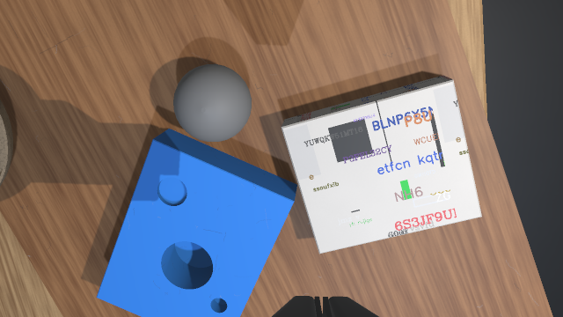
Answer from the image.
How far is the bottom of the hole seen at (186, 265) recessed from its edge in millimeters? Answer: 27 mm
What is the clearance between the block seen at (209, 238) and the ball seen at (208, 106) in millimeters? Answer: 9 mm
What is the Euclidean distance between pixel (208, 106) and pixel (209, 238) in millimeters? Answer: 80 mm
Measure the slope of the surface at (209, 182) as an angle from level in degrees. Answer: 0°
